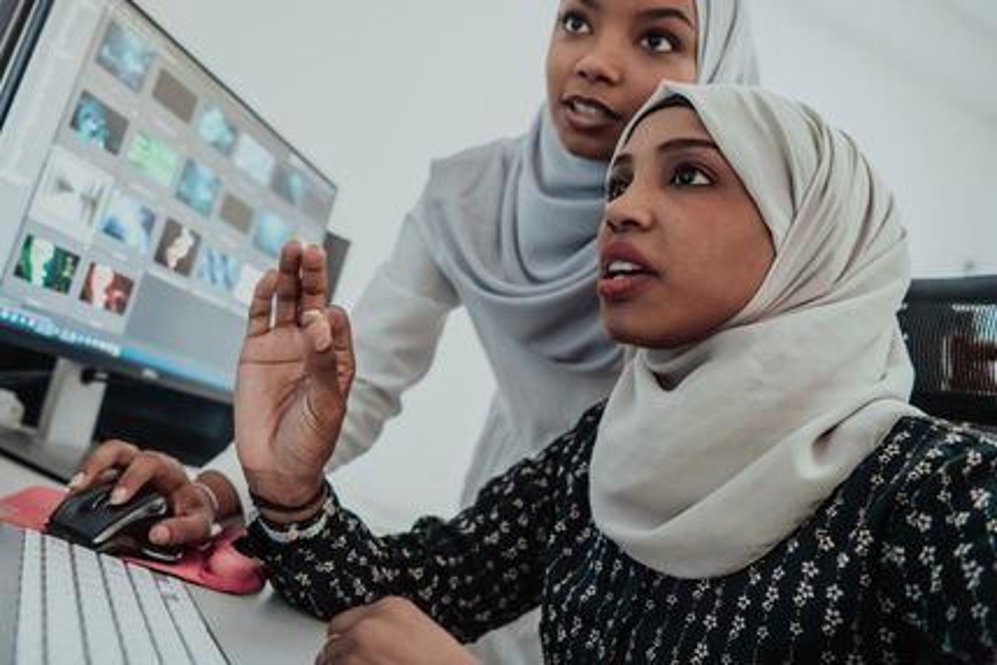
> real length of the cream colored hijab located at (763, 359) (m)?
0.34 m
> Distance from camera: which is greater, the monitor stand located at (54, 424) or the cream colored hijab located at (763, 359)?
the monitor stand
> Can you see whether the gray hijab located at (563, 198) or the computer mouse is farther from the camera?
the gray hijab
> camera to the computer monitor located at (122, 210) distance pls
Answer in m.
1.27 m
